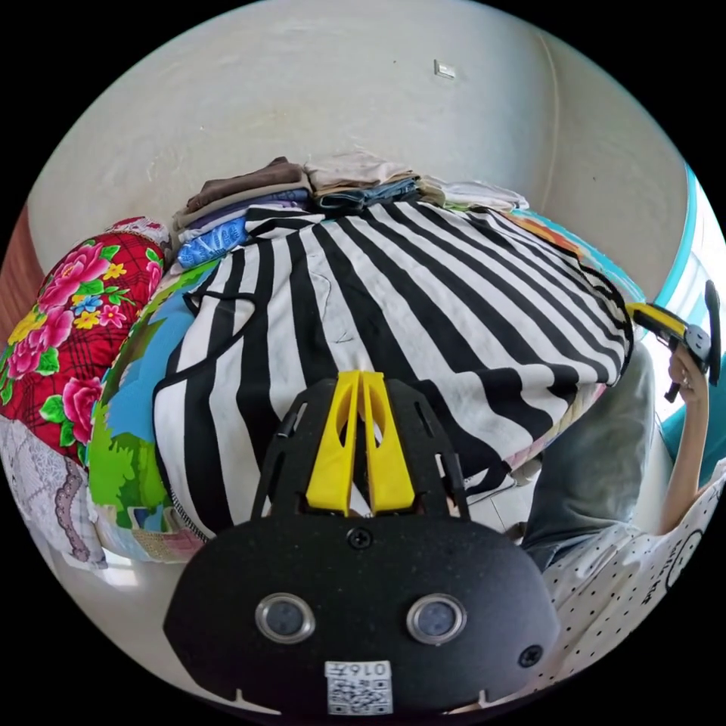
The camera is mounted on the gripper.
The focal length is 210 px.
does the spot at pixel x=332, y=324 sit closer to the lens than the spot at pixel x=361, y=268 does
Return JSON. Answer: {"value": true}
How far into the scene is the spot at pixel x=479, y=488, counting from the camera? Answer in centimetres. Return JSON. Answer: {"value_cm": 15.7}
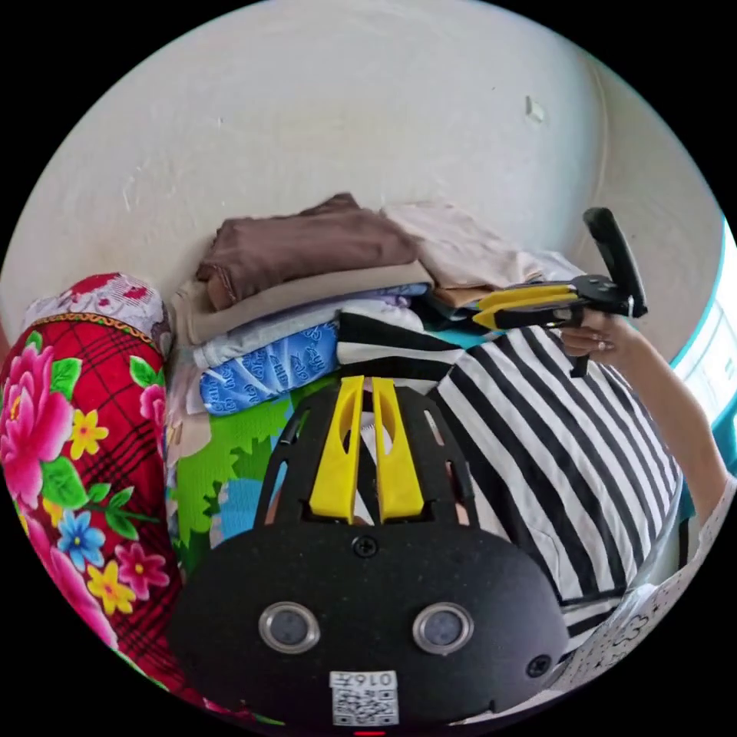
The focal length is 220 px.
does the spot at pixel x=515, y=207 sit closer to the lens than the spot at pixel x=482, y=427 does
Return JSON. Answer: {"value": false}
How far into the scene is the spot at pixel x=328, y=246, counting from the camera? Answer in centimetres. Return JSON. Answer: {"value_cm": 28.0}
